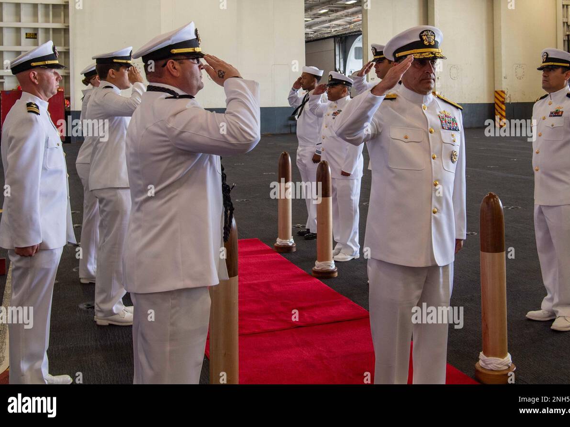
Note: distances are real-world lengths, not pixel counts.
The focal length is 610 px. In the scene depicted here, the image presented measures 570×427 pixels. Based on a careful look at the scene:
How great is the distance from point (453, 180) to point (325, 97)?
20.4 ft

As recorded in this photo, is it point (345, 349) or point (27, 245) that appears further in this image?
point (345, 349)

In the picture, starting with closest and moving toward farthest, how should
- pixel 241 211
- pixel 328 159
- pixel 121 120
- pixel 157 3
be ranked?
1. pixel 121 120
2. pixel 328 159
3. pixel 241 211
4. pixel 157 3

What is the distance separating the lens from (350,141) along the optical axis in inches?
118

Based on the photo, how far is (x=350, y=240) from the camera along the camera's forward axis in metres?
6.65

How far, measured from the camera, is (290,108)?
25828 millimetres

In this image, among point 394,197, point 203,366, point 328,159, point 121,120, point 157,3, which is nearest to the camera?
point 394,197

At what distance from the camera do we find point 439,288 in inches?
119

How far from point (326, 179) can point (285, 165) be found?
39.3 inches

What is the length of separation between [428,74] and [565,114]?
1.98 meters

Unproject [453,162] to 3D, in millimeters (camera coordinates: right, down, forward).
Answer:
(853, -256, 3091)

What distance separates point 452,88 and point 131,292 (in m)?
25.8

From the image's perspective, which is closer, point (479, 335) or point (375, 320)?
point (375, 320)

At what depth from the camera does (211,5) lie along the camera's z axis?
22410mm

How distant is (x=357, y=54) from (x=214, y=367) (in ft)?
117

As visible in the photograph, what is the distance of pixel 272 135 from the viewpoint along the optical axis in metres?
25.6

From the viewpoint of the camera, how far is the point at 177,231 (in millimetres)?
2473

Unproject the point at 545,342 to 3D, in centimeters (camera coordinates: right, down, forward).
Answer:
(178, 88, 416)

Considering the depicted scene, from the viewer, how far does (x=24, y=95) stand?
3.43m

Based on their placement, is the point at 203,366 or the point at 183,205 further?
the point at 203,366

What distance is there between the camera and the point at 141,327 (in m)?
2.57

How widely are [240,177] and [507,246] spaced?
7370mm

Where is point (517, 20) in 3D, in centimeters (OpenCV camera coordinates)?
(1011, -837, 2647)
